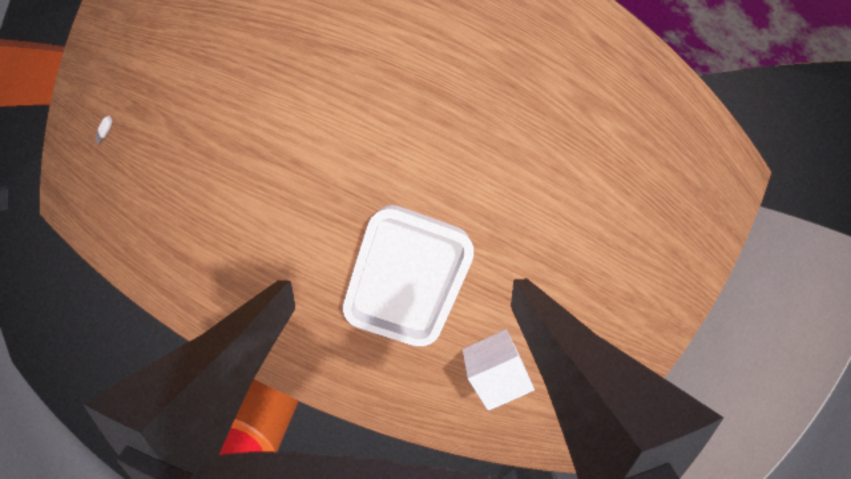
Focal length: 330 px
- fingertip approach offset of the plug at (104, 129): 5 inches
- fingertip approach offset of pixel (501, 79): 5 inches
- fingertip approach offset of the block at (496, 370): 3 inches
- fingertip approach offset of the tray at (407, 276): 5 inches
- fingertip approach offset of pixel (326, 155): 5 inches
- fingertip approach offset of pixel (492, 52): 5 inches
- end effector lateral offset to the block at (496, 370): 3 inches right
- the plug at (104, 129) in-plane end effector correction: 13 inches left / 5 inches up
